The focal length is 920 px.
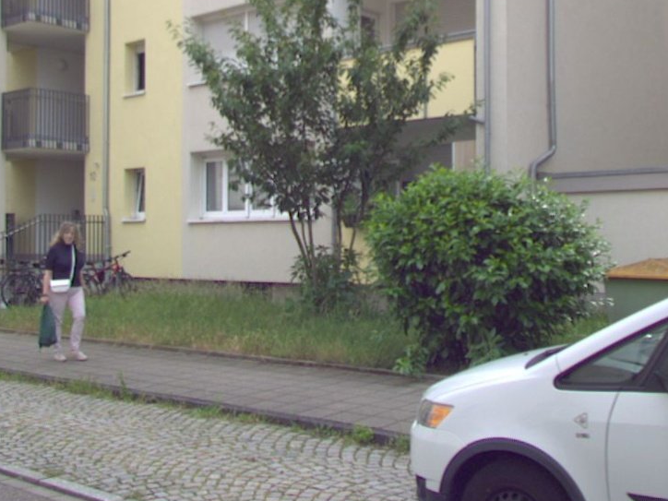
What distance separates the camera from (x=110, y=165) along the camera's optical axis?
20.7 meters

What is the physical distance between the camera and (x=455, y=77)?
548 inches

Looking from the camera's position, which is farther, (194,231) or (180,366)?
(194,231)

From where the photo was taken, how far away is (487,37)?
1438cm

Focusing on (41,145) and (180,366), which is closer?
(180,366)

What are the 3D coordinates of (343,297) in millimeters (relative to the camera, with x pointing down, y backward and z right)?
(627, -12700, 120)

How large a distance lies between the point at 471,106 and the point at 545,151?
151 centimetres

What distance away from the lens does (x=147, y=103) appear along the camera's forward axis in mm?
19828

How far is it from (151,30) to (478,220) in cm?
1284

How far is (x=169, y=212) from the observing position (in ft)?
63.8

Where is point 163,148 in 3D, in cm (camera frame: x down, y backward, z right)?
(-213, -1947, -364)

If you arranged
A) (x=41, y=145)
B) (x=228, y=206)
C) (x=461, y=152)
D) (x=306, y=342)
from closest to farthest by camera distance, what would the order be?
(x=306, y=342), (x=461, y=152), (x=228, y=206), (x=41, y=145)

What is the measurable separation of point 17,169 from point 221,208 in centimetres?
735

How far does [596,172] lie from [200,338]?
661 cm

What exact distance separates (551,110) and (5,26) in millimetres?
12656

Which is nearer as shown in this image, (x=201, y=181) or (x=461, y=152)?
(x=461, y=152)

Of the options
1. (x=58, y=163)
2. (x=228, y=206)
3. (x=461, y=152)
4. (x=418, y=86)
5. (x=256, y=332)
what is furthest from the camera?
(x=58, y=163)

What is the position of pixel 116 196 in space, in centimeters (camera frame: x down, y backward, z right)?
(-119, -2056, -491)

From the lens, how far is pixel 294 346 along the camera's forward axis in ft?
35.1

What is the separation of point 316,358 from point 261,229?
24.9 feet

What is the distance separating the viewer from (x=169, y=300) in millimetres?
15929

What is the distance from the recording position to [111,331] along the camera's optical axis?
12746 millimetres

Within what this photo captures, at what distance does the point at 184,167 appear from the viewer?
62.6 ft
